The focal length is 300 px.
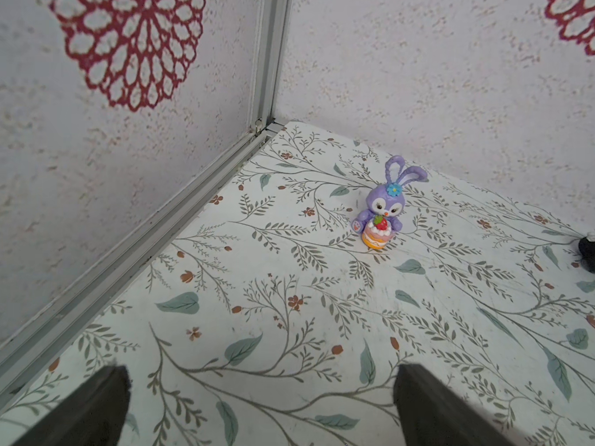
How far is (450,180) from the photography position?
43.3cm

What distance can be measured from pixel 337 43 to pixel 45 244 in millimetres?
419

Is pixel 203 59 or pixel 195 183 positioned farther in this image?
pixel 195 183

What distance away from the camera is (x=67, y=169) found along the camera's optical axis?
22.2 cm

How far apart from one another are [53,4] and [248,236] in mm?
211

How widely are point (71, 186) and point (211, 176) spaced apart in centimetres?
19.3

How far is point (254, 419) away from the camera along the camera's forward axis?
0.612 ft

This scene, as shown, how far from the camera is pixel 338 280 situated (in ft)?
0.885

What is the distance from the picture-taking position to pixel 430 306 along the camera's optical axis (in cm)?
27.5

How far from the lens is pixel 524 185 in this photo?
0.446 metres

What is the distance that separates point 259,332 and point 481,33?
406 millimetres

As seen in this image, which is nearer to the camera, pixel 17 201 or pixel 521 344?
pixel 17 201

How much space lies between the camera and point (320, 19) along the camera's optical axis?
41.6 cm

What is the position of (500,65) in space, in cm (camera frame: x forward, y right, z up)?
(38.0, 24.3, 18.0)

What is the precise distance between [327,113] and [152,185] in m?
0.295

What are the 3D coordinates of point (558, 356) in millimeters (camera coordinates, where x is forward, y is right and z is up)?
(275, 216, -104)

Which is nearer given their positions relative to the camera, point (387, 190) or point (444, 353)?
point (444, 353)

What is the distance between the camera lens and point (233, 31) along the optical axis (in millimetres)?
363

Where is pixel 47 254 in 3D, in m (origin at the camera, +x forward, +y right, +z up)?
(0.233, -0.213, -0.025)

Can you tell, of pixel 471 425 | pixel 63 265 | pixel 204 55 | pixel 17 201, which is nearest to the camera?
pixel 471 425

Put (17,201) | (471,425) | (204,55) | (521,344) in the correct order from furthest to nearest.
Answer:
(204,55) > (521,344) > (17,201) > (471,425)

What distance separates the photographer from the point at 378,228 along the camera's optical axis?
0.301 meters

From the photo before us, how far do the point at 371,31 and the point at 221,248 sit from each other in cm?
34.2
